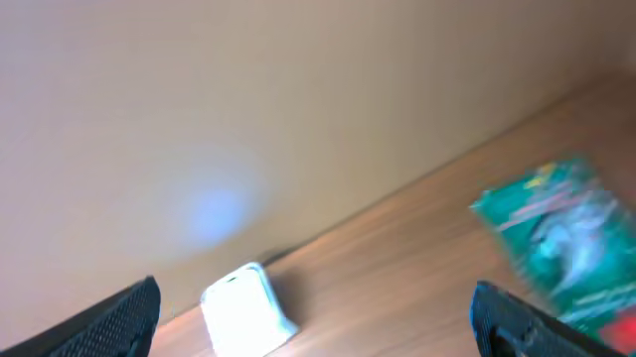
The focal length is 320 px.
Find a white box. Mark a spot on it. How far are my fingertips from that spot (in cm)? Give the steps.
Where the fingertips would meet: pixel (314, 295), depth ≈ 9.5 cm
White box: pixel (243, 309), depth ≈ 52.1 cm
Ahead = object depth - fingertip depth = 52.1 - 9.5 = 42.6 cm
Right of the fingertips ≈ -11.5 cm
Down from the fingertips ≈ 18.0 cm
Straight-line distance = √(ahead² + right² + down²) = √(42.6² + (-11.5)² + 18.0²) = 47.7 cm
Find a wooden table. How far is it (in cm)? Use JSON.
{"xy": [397, 268], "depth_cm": 51.4}
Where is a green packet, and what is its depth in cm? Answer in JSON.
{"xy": [556, 249], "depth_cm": 41.0}
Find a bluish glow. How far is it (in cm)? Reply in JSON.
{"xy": [214, 212], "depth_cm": 49.7}
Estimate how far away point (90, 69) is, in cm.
31.9
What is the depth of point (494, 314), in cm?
8.3
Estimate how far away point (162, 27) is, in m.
0.31
